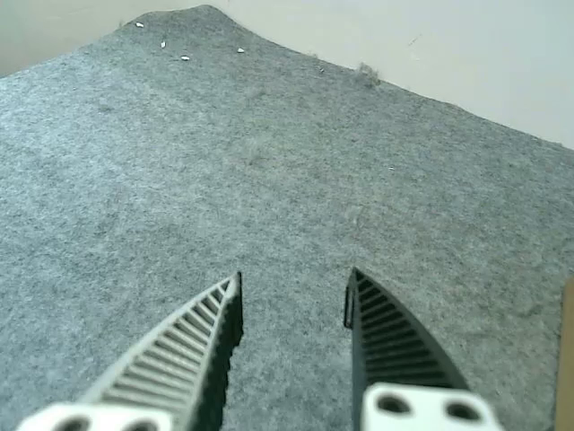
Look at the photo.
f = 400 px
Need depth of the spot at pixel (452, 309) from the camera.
10.7 inches.
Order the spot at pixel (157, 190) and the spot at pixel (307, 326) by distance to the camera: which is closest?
The spot at pixel (307, 326).
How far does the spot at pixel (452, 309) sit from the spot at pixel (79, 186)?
11.7 inches.
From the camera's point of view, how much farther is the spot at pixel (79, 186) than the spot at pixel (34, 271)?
2.3 inches.
